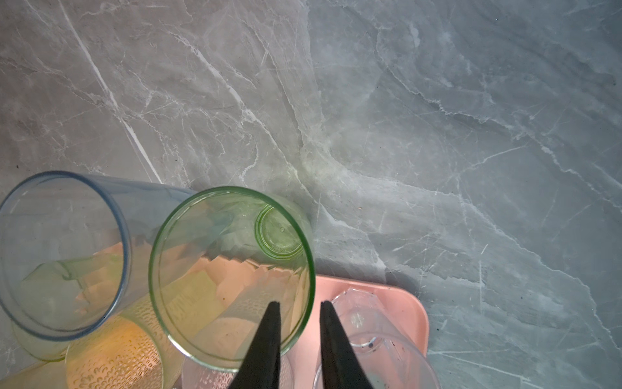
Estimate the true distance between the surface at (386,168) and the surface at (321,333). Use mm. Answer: 182
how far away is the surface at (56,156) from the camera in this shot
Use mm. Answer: 271
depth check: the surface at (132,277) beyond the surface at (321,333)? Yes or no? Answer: yes
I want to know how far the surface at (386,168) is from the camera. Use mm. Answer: 233
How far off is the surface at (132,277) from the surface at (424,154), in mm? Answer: 256
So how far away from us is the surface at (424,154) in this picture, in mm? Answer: 230
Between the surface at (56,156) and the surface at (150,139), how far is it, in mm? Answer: 127
